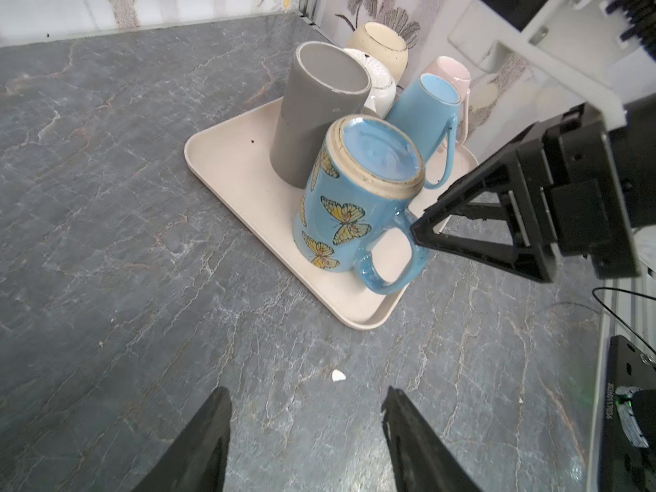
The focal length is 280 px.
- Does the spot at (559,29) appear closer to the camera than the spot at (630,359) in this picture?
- Yes.
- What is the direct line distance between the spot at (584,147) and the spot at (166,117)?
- 14.2 in.
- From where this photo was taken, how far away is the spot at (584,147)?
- 4.6 in.
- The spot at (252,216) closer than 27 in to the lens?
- Yes.
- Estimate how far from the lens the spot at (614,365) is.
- 13.6 in.
